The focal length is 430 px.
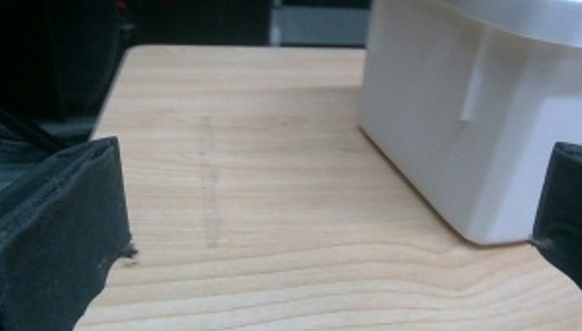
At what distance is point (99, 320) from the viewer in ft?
0.59

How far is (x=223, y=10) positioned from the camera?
166.9 cm

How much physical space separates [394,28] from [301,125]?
4.38 inches

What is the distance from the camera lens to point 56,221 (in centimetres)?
6.7

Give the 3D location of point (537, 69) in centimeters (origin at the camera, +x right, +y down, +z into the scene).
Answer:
(10.4, -4.0, 17.8)

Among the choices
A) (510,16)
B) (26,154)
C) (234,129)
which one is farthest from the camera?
(26,154)

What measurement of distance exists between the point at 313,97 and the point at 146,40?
1.47 m

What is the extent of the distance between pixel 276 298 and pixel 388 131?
15.3 centimetres

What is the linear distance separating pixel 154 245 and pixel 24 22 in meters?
1.18

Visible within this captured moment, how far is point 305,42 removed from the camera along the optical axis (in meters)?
1.84

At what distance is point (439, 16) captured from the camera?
0.23m

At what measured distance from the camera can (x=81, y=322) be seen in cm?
17.9

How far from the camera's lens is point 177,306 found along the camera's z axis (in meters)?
0.19

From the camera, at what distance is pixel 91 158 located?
0.08 m

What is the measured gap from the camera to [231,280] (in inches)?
8.06

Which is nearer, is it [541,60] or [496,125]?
[541,60]

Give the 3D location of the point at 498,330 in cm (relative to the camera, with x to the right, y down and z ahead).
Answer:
(9.2, 7.3, 19.3)

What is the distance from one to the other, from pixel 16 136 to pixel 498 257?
4.894 feet

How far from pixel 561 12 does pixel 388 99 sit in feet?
0.47

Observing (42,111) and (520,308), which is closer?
(520,308)

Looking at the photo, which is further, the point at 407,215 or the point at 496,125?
the point at 407,215

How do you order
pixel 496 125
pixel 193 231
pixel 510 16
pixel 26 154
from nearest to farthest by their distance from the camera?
pixel 510 16 → pixel 496 125 → pixel 193 231 → pixel 26 154

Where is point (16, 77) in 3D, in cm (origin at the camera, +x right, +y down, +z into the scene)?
(-78.4, -25.0, 119.9)
